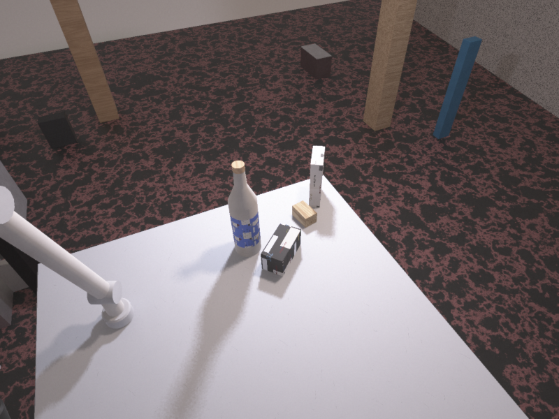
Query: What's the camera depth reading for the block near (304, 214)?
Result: 44.0 in
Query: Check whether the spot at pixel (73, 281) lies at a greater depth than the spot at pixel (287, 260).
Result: No
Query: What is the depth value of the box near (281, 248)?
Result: 39.0 in
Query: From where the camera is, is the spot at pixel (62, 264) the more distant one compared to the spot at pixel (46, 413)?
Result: No
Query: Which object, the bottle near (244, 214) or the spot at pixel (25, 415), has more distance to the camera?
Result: The spot at pixel (25, 415)
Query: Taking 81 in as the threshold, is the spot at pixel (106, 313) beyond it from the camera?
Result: No
